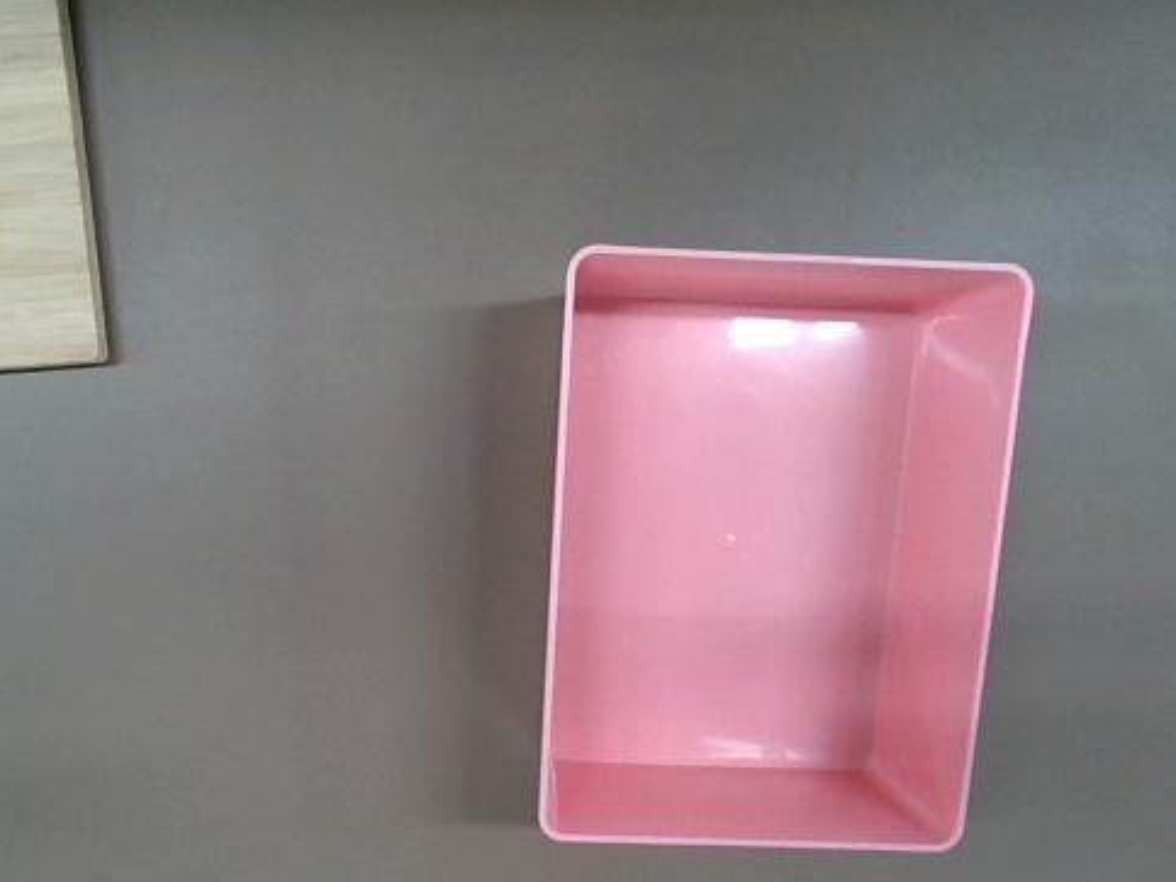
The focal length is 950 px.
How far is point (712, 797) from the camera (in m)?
0.576
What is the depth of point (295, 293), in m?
0.575
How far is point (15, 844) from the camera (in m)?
0.629
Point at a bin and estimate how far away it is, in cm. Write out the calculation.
Position in the image: (972, 573)
Endpoints: (551, 542), (996, 562)
Size in the image = sqrt((996 - 551)^2 + (562 - 542)^2) = 445 px
True size: about 25.2 cm
Distance from the camera = focal length * true size / size in the image = 950 * 25.2 / 445 = 53.8 cm
